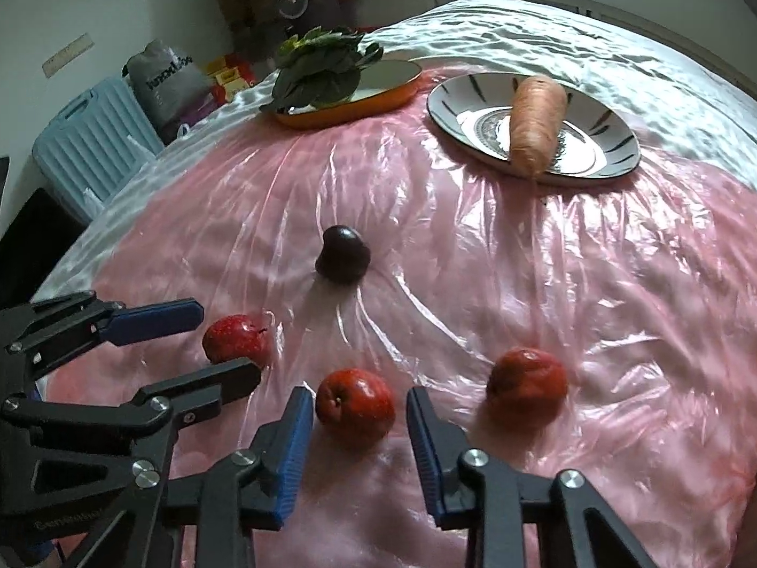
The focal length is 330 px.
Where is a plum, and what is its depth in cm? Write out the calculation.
Pixel: (343, 255)
Edge pixels: (336, 285), (352, 228)
Size in the image = sqrt((352 - 336)^2 + (285 - 228)^2) = 59 px
Actual size ≈ 3.0 cm
Distance = focal length * actual size / size in the image = 330 * 3.0 / 59 = 16.8 cm
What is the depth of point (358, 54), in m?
0.258
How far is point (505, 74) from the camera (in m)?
0.258
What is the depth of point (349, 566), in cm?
9.7
